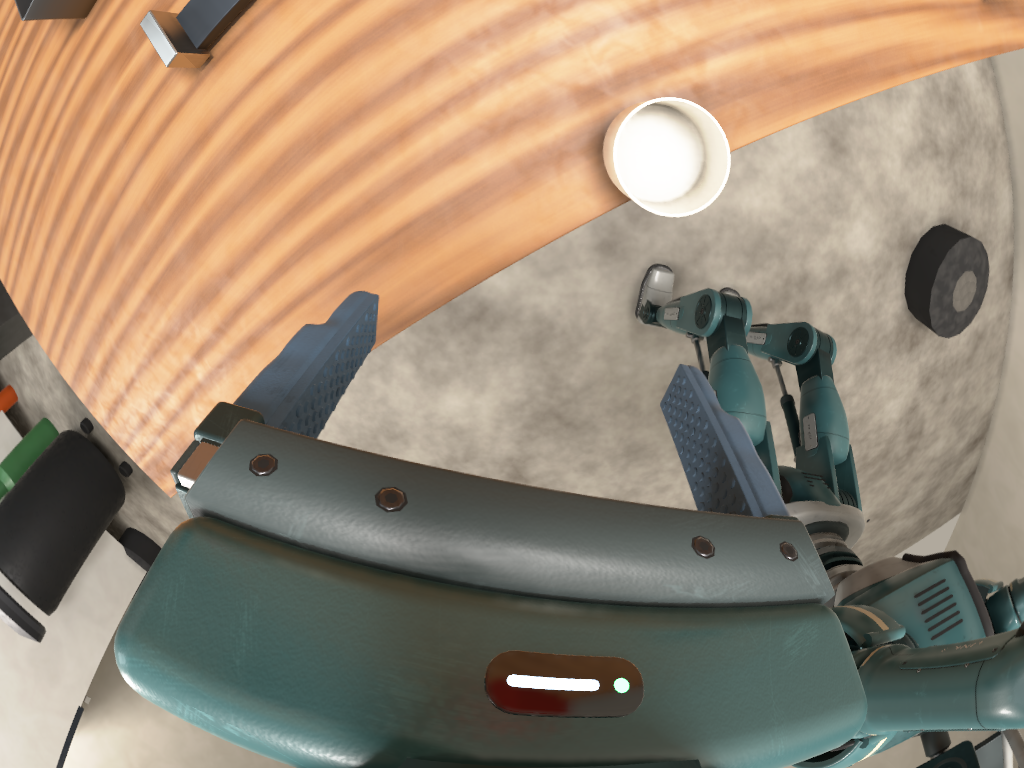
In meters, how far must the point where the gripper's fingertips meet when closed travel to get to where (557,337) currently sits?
1.26

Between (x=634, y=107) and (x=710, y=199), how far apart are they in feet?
0.32

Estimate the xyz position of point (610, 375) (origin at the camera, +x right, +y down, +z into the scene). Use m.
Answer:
(0.342, -0.030, 1.467)

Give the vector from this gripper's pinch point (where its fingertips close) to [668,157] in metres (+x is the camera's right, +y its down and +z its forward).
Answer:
(0.137, -0.195, 0.185)

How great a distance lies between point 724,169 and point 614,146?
97 mm

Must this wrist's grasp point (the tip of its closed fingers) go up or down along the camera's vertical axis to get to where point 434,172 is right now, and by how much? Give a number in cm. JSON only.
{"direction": "up", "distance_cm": 18.4}

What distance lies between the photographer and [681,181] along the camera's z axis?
0.35m

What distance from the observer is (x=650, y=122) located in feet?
1.05

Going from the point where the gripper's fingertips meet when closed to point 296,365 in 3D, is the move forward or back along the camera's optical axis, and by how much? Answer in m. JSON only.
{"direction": "back", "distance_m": 0.054}

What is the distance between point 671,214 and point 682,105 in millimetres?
97

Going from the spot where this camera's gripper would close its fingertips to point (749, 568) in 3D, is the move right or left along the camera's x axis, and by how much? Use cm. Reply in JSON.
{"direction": "right", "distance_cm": 3.4}

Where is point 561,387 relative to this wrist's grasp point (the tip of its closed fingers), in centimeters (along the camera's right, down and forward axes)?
(16.8, 2.4, 135.2)

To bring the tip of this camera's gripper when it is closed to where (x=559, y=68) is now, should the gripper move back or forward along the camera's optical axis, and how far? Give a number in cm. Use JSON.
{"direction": "forward", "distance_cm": 15.0}

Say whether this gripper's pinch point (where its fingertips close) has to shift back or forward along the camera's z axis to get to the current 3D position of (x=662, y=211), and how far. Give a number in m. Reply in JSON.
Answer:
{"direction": "forward", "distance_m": 0.171}

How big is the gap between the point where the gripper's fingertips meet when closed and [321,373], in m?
0.07

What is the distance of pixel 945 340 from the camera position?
4.156 feet

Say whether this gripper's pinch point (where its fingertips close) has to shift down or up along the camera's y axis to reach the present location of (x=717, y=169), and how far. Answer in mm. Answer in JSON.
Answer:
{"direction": "up", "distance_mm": 172}

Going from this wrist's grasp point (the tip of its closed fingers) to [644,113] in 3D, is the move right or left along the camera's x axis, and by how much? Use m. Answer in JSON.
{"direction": "right", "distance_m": 0.112}

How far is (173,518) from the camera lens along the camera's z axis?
2246 mm

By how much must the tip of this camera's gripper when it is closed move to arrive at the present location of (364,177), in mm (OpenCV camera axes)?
(-147, -186, 210)
